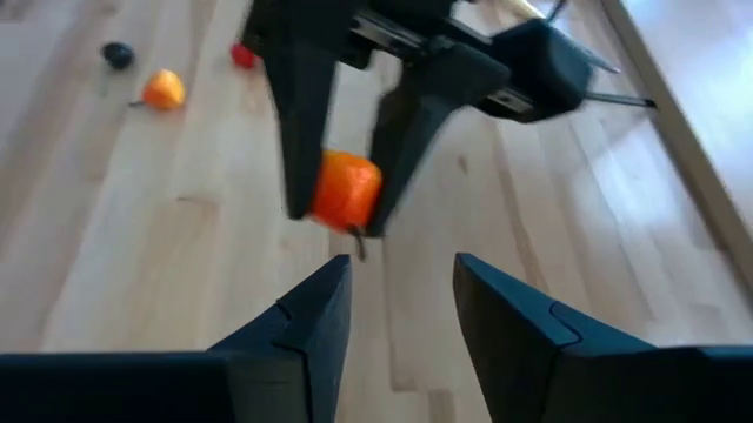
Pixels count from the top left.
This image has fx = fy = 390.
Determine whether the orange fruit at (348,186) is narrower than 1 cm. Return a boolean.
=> False
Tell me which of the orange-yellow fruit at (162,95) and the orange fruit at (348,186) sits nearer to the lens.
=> The orange fruit
